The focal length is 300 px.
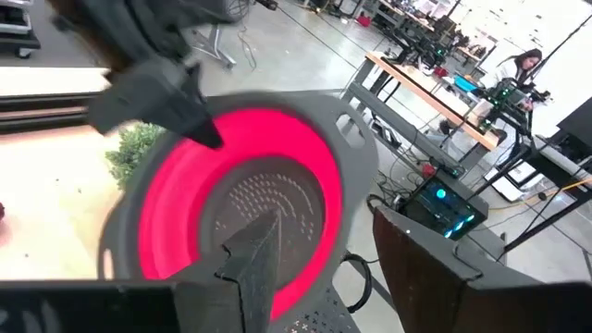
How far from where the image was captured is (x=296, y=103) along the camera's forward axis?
242mm

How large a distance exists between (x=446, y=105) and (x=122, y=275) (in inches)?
100.12

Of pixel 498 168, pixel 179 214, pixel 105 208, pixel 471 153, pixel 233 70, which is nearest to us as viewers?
pixel 179 214

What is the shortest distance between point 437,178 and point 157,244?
2.363 metres

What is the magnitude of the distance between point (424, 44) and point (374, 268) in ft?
6.951

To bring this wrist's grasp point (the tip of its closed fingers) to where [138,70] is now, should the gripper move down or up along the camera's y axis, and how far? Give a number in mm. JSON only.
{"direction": "up", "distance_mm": 77}

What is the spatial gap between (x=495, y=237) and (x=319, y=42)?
12.976ft

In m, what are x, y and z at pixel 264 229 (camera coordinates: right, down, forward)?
(-0.009, 0.018, 0.084)

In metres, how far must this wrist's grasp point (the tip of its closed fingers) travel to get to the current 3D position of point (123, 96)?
0.147

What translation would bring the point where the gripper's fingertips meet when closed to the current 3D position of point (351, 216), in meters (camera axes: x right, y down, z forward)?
(0.026, 0.015, 0.090)

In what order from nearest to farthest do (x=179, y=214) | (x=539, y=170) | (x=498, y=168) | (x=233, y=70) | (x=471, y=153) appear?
1. (x=179, y=214)
2. (x=539, y=170)
3. (x=471, y=153)
4. (x=498, y=168)
5. (x=233, y=70)

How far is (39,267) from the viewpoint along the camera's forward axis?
0.373m

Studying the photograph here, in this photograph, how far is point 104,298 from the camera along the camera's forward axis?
0.109ft

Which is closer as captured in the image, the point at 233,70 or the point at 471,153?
the point at 471,153

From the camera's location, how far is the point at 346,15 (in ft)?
19.527

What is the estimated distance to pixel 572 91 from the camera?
253.6 centimetres

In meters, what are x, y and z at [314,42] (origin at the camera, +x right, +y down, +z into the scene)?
(0.291, -2.161, 5.101)

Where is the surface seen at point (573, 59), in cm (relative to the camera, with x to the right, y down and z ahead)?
(235.6, -91.4, 249.1)

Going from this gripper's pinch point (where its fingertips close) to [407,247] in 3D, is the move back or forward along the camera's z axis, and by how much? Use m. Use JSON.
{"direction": "back", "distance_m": 0.032}

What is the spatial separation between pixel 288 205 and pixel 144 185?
0.134 m

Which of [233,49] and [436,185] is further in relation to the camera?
[233,49]

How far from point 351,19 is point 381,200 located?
475.2 centimetres

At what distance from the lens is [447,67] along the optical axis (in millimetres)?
2582

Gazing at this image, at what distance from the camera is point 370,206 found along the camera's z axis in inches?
94.72

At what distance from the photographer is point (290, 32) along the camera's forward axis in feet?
15.829

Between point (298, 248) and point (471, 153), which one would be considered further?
point (471, 153)

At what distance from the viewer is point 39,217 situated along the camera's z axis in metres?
0.412
